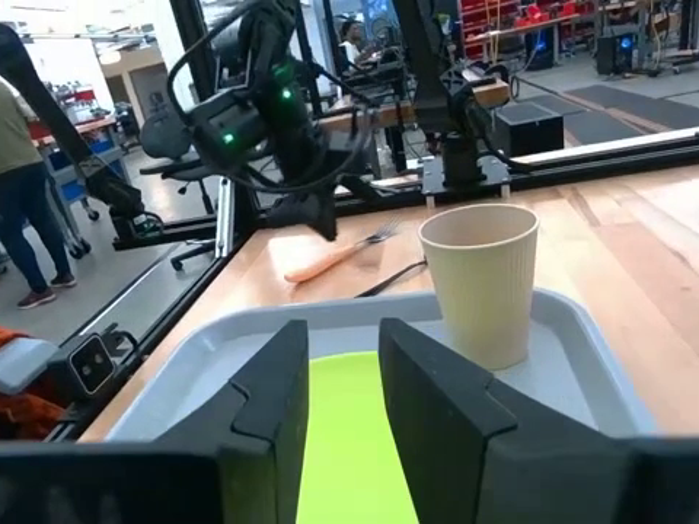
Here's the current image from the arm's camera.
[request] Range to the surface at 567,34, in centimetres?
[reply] 498.1 centimetres.
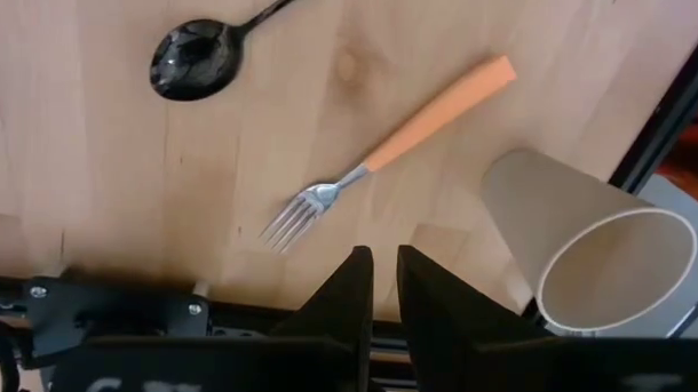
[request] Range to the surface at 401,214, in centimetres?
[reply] 28.3 centimetres.
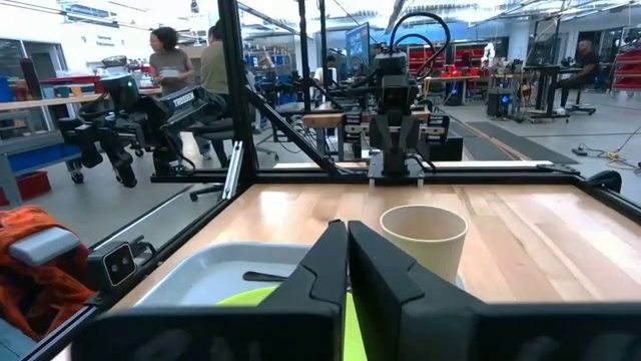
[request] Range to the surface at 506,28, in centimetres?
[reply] 489.3 centimetres.
